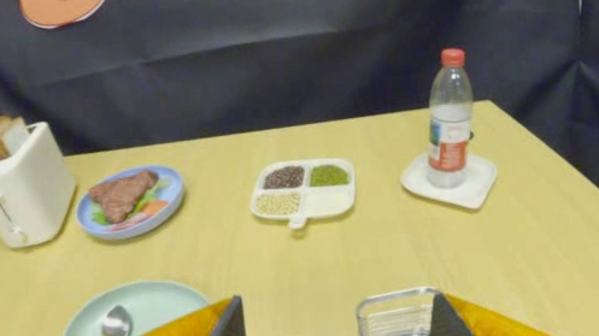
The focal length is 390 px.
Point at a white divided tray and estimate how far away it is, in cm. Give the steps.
Pixel: (302, 189)
Edge pixels: (251, 198), (354, 190)
Span in pixels = sqrt((354 - 251)^2 + (198 - 190)^2) = 103 px
Actual span ≈ 15.9 cm
Distance = focal length * actual span / span in pixels = 390 * 15.9 / 103 = 60.2 cm
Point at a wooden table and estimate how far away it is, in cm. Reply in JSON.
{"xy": [527, 247], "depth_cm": 43.3}
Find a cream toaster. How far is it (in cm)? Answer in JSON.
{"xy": [21, 187], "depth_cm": 42.3}
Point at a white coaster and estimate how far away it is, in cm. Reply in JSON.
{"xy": [451, 182], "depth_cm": 56.2}
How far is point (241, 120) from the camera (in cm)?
97.6
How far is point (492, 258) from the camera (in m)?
0.426
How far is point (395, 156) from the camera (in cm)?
68.6
